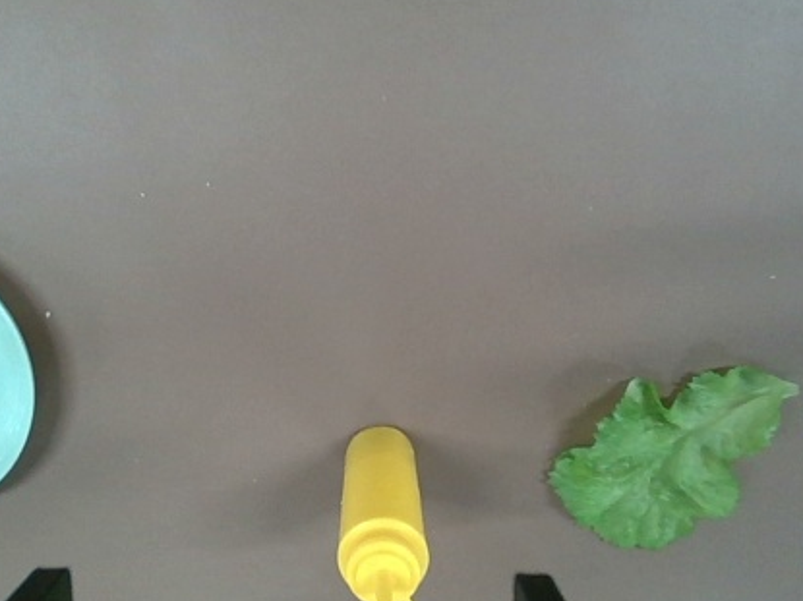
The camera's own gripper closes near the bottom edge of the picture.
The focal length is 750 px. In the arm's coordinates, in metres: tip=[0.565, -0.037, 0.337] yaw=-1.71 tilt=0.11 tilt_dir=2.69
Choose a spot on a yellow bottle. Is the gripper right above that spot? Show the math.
Yellow bottle: pixel (386, 555)
Spot straight below the gripper: (344, 296)
Error right in the image ≈ 0.024 m
Error up in the image ≈ -0.105 m
Image right, in the arm's axes = (cos(yaw), sin(yaw)) = (cos(-1.71), sin(-1.71)) = (-0.139, -0.990)
Image up, in the arm's axes = (-sin(yaw), cos(yaw)) = (0.990, -0.139)
Move = error right × image right + error up × image up = 0.024 × (-0.139, -0.990) + (-0.105) × (0.990, -0.139) = (-0.107, -0.009) m
Target = tip + move = (0.565, -0.037) + (-0.107, -0.009) = (0.458, -0.046) m
Length of the move = √((-0.107)² + (-0.009)²) = 0.107 m
Lined up (within 0.02 m)? 0.107 ≥ 0.02, so no
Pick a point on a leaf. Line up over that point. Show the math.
Leaf: pixel (651, 474)
Spot straight below the gripper: (344, 296)
Error right in the image ≈ 0.207 m
Error up in the image ≈ -0.124 m
Image right, in the arm's axes = (cos(yaw), sin(yaw)) = (cos(-1.71), sin(-1.71)) = (-0.139, -0.990)
Image up, in the arm's axes = (-sin(yaw), cos(yaw)) = (0.990, -0.139)
Move = error right × image right + error up × image up = 0.207 × (-0.139, -0.990) + (-0.124) × (0.990, -0.139) = (-0.152, -0.188) m
Target = tip + move = (0.565, -0.037) + (-0.152, -0.188) = (0.413, -0.225) m
Length of the move = √((-0.152)² + (-0.188)²) = 0.242 m
Lined up to begin with (within 0.02 m)? 0.242 ≥ 0.02, so no
